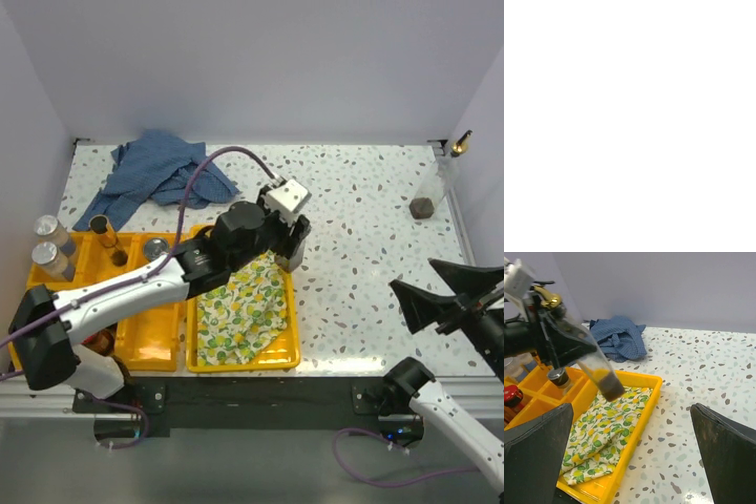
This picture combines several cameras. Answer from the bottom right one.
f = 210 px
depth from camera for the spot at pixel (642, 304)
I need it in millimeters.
About 905 millimeters.
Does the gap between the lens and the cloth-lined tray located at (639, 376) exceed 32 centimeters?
Yes
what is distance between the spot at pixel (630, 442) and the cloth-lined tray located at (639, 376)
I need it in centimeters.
It's about 22.1 centimeters.
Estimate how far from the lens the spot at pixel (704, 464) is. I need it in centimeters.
About 11.9 centimeters from the camera.
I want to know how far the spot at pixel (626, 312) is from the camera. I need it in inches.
It's about 38.6 inches away.
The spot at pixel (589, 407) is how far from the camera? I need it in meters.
About 0.675 meters from the camera.
